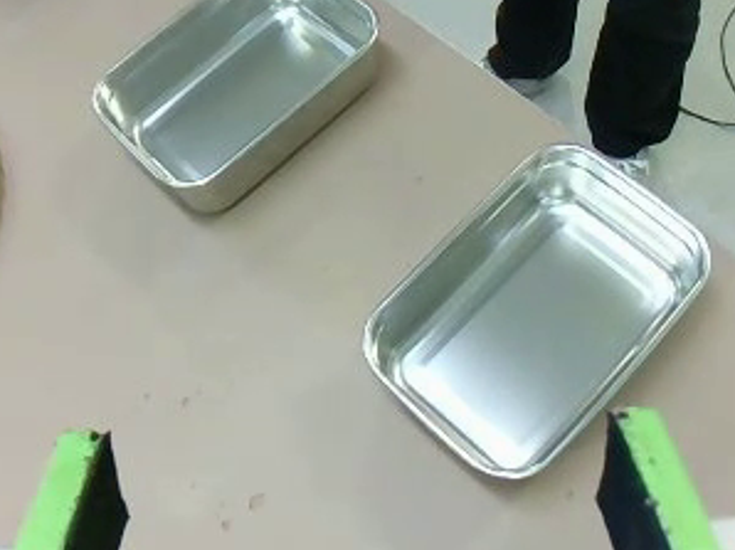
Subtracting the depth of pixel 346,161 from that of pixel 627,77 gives 0.701 meters.
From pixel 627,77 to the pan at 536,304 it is 0.876 meters.
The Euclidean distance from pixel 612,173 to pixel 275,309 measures 0.225 meters.
